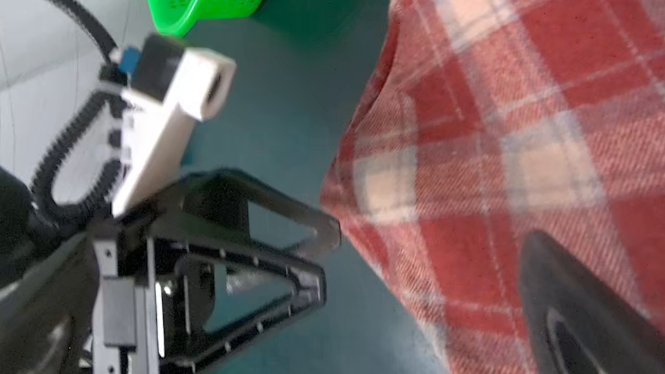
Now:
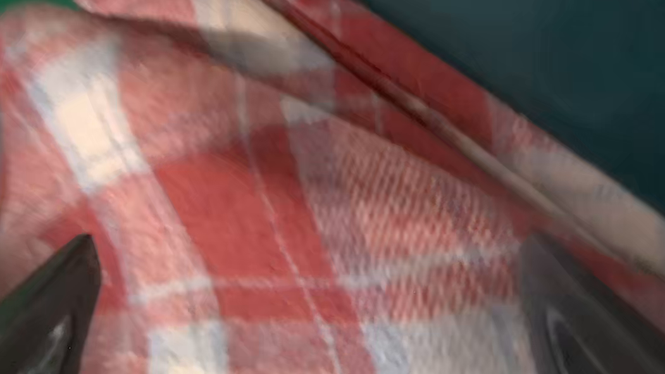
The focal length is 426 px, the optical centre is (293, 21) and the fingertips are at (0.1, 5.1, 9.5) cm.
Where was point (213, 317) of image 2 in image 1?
[564, 109]
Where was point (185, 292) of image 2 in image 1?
[538, 100]
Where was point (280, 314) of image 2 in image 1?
[621, 88]
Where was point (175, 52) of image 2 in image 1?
out of view
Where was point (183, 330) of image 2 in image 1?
[539, 123]
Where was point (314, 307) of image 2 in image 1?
[650, 73]
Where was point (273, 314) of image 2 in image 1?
[614, 91]
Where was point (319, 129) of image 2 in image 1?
out of view
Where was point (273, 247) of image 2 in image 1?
[617, 40]
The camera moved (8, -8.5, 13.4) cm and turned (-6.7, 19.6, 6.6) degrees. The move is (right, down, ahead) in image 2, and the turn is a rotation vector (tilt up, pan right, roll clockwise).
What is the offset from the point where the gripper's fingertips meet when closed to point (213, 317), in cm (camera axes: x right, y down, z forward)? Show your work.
Same point in image 1: (564, 109)
Lens distortion: small
Without the rotation = (564, 109) rotated by (6.7, -19.6, -6.6) degrees = (393, 30)
Shift in y = 30 - 317 = -287 px
Pixels from centre = 30 - 21 = 9 px
Depth = (focal length · move down - pixels from centre · move ahead) / shift = (426 · (-8.5) - 9 · 13.4) / (-287) = (-3621 - 120.6) / (-287) = -3741.6 / (-287) = 13.0 cm
Right of the camera ≈ -2.4 cm
Down from the camera ≈ 8.4 cm
From the fingertips = (right, down, depth) - fingertips = (-2.4, 8.4, 13.0) - (0.1, 5.1, 9.5) = (-2.5, 3.3, 3.5) cm
Between the fingers? no
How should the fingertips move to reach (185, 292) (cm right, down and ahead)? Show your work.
Same point in image 1: (538, 100)
Lens distortion: small
Without the rotation = (538, 100) rotated by (6.7, -19.6, -6.6) degrees = (373, 26)
Shift in y = 26 - 292 = -266 px
Pixels from centre = 26 - 21 = 5 px
Depth = (focal length · move down - pixels from centre · move ahead) / shift = (426 · (-8.5) - 5 · 13.4) / (-266) = (-3621 - 67) / (-266) = -3688 / (-266) = 13.9 cm
Right of the camera ≈ -3.5 cm
Down from the camera ≈ 8.2 cm
From the fingertips = (right, down, depth) - fingertips = (-3.5, 8.2, 13.9) - (0.1, 5.1, 9.5) = (-3.6, 3.1, 4.4) cm
Between the fingers? no
